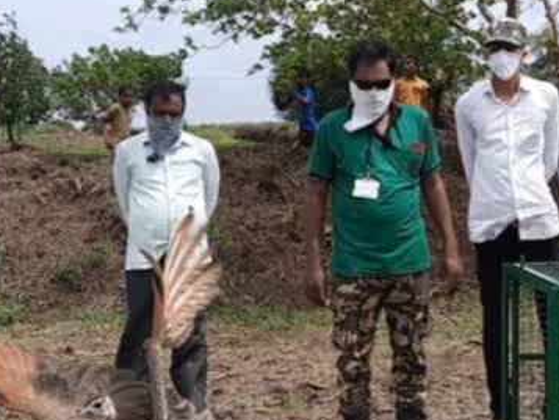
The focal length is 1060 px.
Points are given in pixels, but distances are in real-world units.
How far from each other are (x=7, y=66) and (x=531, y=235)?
1641 cm

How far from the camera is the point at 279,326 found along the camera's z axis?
9.22 metres

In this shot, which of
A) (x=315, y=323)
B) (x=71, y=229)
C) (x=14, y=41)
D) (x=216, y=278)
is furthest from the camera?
(x=14, y=41)

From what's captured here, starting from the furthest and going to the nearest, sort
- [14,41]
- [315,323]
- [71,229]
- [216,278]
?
[14,41] > [71,229] > [315,323] > [216,278]

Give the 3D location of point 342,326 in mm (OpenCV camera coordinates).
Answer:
(313, 585, 5296)

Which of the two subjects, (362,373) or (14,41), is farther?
(14,41)

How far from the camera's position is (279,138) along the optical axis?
16.3m

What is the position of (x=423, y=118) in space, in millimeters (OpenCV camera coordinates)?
(725, -461, 5333)

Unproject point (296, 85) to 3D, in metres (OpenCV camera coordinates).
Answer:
(0.22, -1.55, 13.40)

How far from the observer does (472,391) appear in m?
6.89

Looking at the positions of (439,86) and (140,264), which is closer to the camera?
(140,264)

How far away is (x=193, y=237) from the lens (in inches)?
192

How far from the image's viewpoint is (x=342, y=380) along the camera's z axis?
5.39 m

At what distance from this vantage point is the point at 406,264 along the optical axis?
5.19 meters

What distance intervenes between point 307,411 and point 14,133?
1638 cm

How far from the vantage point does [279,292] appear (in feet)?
32.9

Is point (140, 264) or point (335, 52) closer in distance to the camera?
point (140, 264)

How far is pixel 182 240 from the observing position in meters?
4.62

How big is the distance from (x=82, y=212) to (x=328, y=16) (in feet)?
12.6

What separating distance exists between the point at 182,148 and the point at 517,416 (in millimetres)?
2266

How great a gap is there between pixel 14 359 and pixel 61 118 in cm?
1866

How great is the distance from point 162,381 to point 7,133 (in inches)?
769

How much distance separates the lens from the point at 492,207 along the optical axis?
17.6 feet
